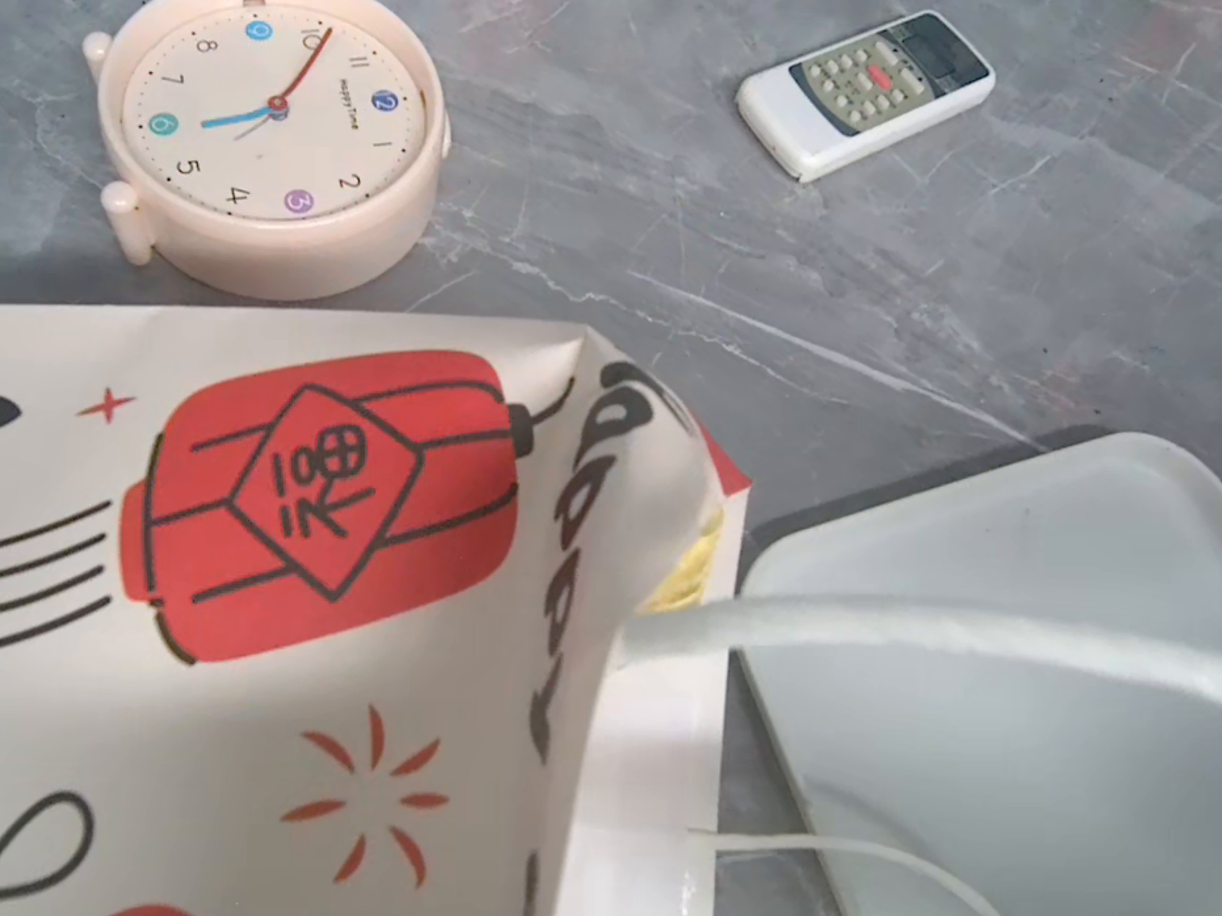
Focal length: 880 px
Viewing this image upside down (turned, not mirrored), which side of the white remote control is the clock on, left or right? Right
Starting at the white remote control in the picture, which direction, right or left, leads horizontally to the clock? Left
